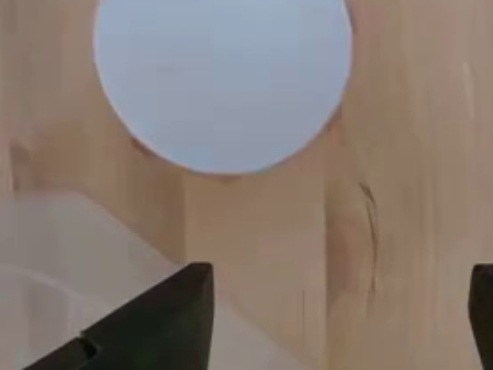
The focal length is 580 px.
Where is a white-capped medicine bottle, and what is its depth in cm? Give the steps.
Location: (223, 40)
Edge pixels: (93, 40), (351, 40)
Size in the image = 351 - 93 = 258 px
Actual size ≈ 4.4 cm
Depth = focal length · actual size / size in the image = 580 · 4.4 / 258 = 9.9 cm
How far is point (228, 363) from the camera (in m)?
0.179
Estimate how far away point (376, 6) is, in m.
0.162
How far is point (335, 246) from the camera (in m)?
0.173
